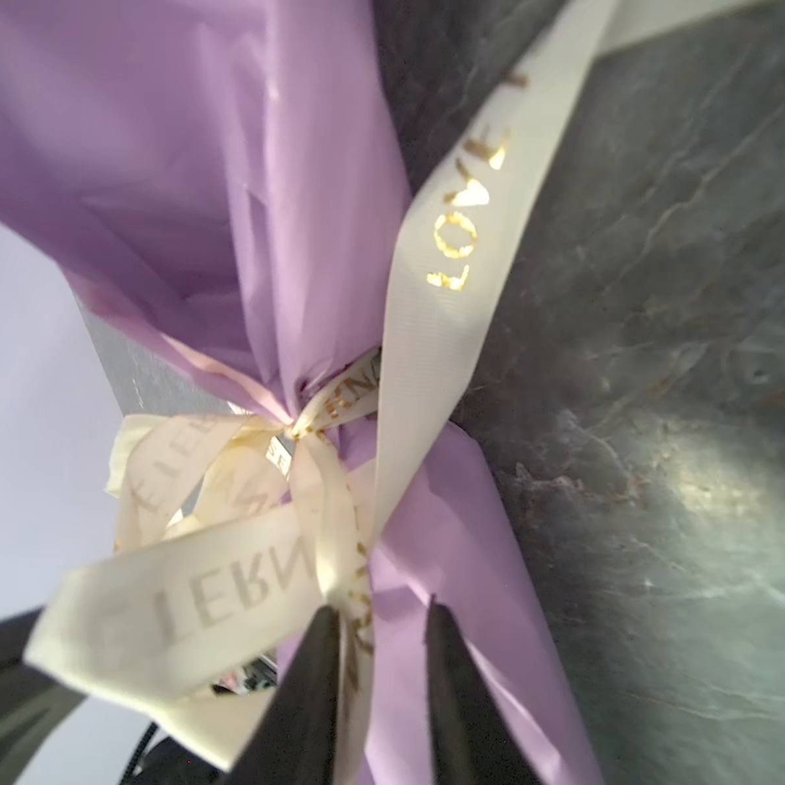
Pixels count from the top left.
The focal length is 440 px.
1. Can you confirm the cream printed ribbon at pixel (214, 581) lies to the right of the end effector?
no
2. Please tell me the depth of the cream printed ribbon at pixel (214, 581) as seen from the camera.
85 mm
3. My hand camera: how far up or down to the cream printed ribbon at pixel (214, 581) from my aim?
16 mm up
